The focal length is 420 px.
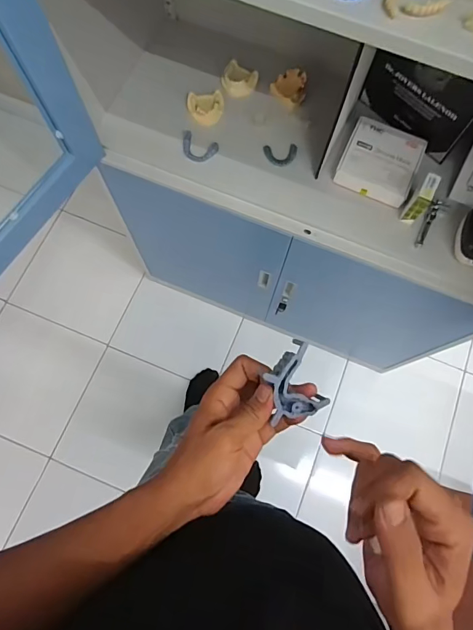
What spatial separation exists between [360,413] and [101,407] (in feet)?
3.173

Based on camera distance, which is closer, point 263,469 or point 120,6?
point 120,6

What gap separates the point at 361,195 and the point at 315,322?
2.467 ft

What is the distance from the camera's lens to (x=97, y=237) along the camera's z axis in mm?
1464

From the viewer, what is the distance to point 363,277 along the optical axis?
1.381 m

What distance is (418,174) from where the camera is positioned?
0.784 meters

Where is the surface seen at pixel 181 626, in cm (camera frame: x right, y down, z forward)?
(-5.5, 30.8, 42.6)

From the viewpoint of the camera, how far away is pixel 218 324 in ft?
4.896

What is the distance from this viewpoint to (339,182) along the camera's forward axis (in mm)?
792

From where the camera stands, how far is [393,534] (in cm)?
26.0

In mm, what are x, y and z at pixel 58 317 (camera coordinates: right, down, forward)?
(-618, 8, 1472)

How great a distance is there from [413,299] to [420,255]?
564mm

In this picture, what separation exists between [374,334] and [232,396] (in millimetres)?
1098

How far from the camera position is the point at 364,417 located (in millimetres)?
1639

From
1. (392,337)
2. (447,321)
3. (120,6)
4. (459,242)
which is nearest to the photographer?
(459,242)

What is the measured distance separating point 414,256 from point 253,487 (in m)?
0.887

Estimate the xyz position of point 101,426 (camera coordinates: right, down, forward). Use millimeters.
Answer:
(-456, 378, 1442)

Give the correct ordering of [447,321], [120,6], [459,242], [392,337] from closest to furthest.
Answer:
1. [459,242]
2. [120,6]
3. [447,321]
4. [392,337]

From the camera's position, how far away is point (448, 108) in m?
0.717

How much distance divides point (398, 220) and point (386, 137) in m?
0.164

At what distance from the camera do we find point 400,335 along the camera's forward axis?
134.2 cm

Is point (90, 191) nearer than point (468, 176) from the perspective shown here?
No

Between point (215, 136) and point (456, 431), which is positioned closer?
point (215, 136)
